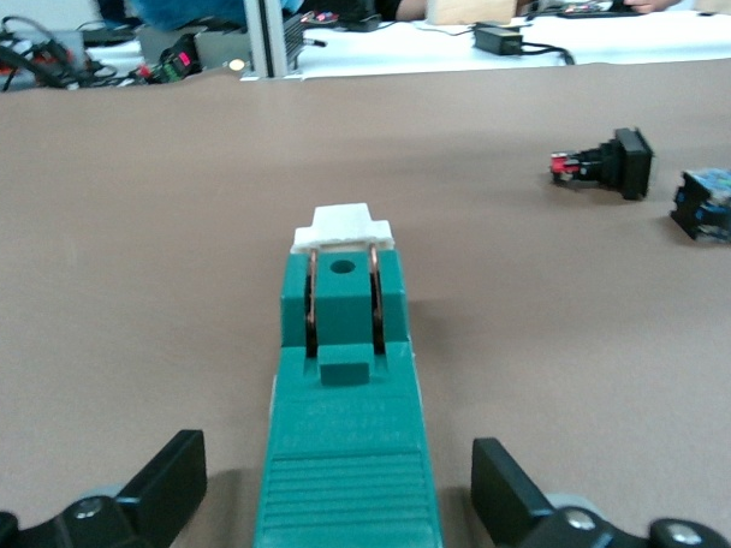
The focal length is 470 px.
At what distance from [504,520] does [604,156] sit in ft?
0.903

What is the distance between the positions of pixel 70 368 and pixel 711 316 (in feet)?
0.922

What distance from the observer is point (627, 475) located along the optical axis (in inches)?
5.73

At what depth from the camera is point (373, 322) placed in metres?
0.157

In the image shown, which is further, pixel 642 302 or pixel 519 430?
pixel 642 302

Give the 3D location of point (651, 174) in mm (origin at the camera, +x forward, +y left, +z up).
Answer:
(299, -185, 64)

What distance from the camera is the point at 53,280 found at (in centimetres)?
24.7

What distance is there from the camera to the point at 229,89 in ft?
1.934

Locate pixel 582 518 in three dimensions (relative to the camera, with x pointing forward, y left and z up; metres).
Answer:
(0.102, -0.048, -0.055)

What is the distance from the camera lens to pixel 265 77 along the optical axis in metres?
0.607

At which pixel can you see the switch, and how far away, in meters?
[344, 399], 0.134 meters

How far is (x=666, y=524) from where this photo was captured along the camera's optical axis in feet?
0.312

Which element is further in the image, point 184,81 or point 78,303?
point 184,81

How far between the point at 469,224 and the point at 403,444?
0.619ft

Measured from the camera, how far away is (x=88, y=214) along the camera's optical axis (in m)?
0.312

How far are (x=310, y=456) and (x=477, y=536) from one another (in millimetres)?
56

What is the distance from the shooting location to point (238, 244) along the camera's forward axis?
273 millimetres

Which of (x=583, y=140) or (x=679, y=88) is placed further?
(x=679, y=88)
